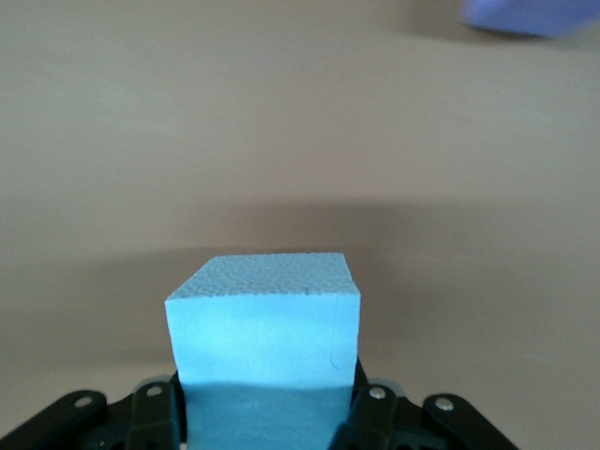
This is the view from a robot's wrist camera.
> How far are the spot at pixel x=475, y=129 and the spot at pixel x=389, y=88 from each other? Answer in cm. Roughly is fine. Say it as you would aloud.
six centimetres
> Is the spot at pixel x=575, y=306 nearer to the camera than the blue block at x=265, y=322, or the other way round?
the blue block at x=265, y=322
